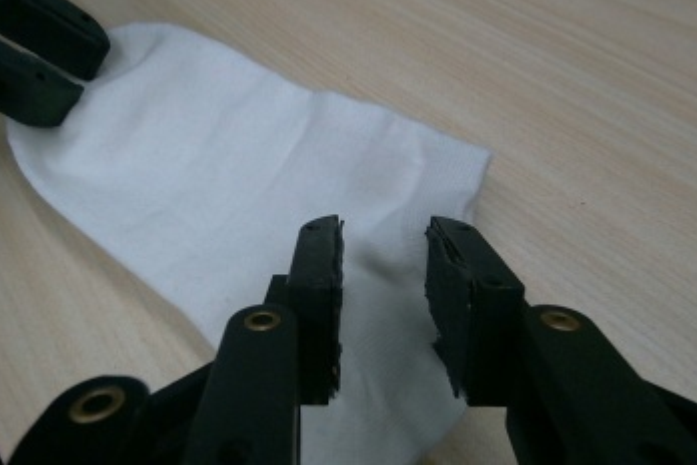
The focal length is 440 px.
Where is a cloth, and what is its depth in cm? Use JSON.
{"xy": [201, 155], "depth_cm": 14.1}
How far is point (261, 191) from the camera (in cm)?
12.8
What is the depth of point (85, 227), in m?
0.137
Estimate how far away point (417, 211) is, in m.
0.111
